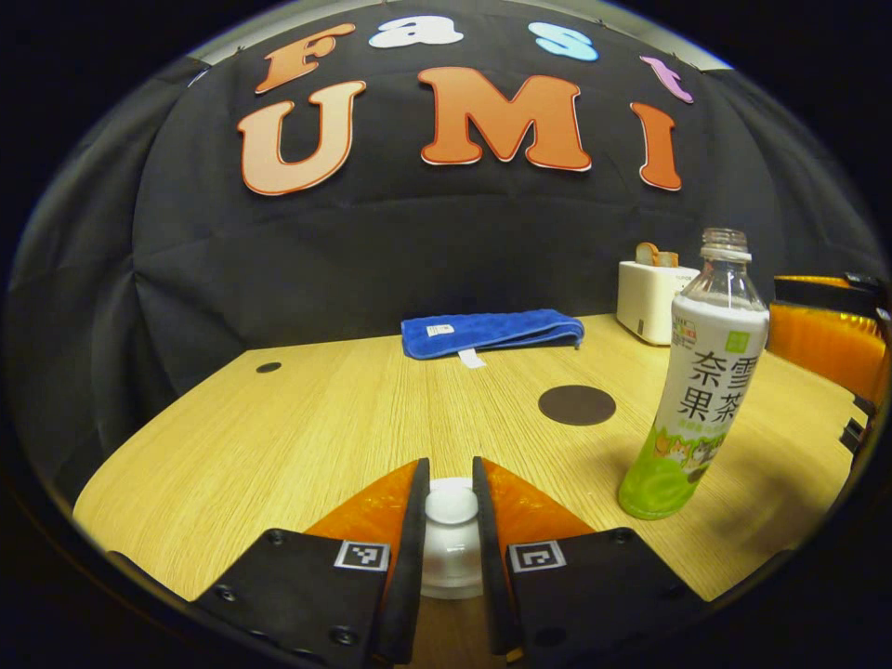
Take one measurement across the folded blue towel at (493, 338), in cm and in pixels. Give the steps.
True size ≈ 34.2 cm
Edge pixels: (402, 344), (583, 334)
Size in pixels = sqrt((583 - 402)^2 + (344 - 334)^2) = 181 px
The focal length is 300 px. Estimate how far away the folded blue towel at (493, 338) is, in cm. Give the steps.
Depth = focal length * true size / size in pixels = 300 * 34.2 / 181 = 56.7 cm
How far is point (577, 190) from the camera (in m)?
0.527
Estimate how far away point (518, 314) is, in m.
0.614
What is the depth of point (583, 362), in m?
0.450
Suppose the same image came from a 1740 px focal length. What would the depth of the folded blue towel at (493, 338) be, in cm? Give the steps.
Depth = focal length * true size / size in pixels = 1740 * 34.2 / 181 = 328.8 cm
